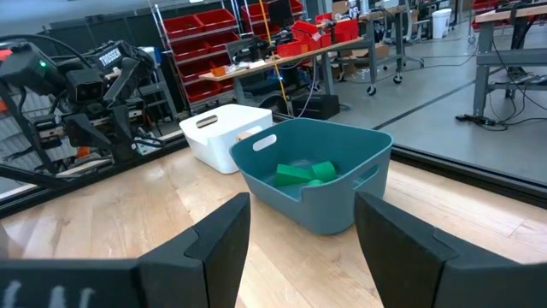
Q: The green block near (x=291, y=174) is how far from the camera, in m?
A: 0.418
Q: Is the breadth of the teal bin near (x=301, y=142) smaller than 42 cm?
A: yes
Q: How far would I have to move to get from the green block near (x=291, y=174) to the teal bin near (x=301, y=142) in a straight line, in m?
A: 0.069
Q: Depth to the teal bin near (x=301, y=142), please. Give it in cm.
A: 46.1
